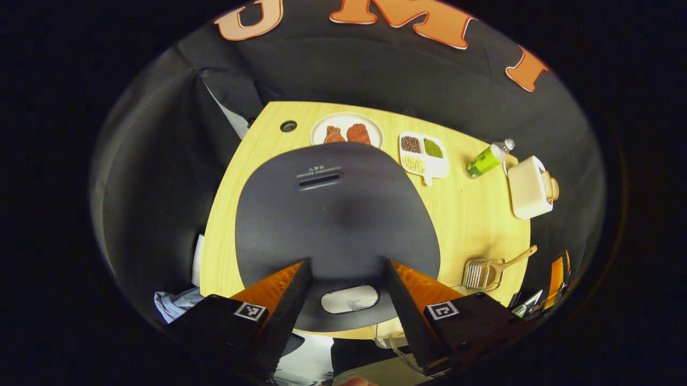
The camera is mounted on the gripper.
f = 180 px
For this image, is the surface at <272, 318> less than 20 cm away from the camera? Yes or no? Yes.
